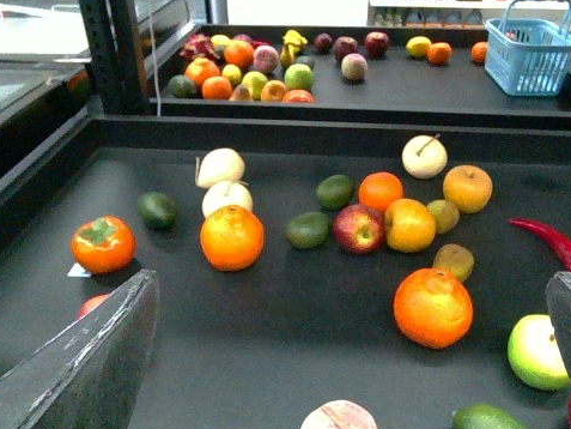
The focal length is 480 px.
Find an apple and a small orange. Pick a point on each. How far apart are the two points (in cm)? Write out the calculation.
Apple: at (358, 228), depth ≈ 74.3 cm
Small orange: at (381, 191), depth ≈ 81.7 cm
Gap across the image ≈ 7.3 cm
Depth gap = 81.7 - 74.3 = 7.4 cm
Straight-line distance = √(gap across the image² + depth gap²) = √(7.3² + 7.4²) = 10.4 cm
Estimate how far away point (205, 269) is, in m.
0.74
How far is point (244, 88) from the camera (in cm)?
124.0
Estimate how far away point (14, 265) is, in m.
0.74
